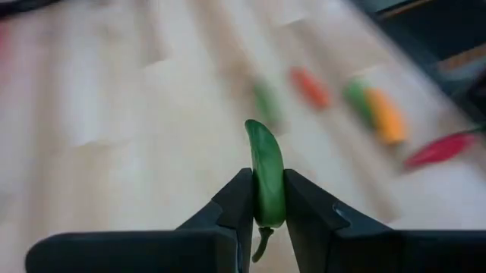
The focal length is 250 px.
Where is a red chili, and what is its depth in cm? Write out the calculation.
Location: (449, 145)
Endpoints: (436, 140), (444, 160)
Span in pixels = sqrt((444 - 436)**2 + (160 - 140)**2) = 22 px
Real span ~ 1.7 cm
Depth = focal length * real span / span in pixels = 250 * 1.7 / 22 = 19.3 cm
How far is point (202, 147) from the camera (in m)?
0.234
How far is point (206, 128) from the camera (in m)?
0.243
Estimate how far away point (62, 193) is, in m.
0.230
